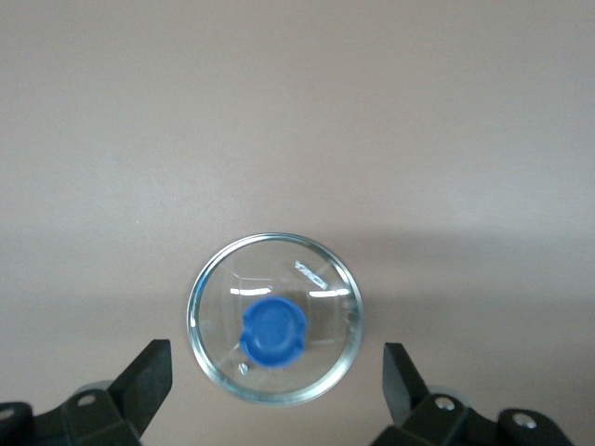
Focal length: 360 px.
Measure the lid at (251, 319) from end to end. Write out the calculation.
True size ≈ 17.5 cm
Opposite edges: (187, 319), (362, 319)
Size in pixels = 362 − 187 = 175 px
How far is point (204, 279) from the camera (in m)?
0.359
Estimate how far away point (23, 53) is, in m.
0.357
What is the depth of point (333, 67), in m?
0.364
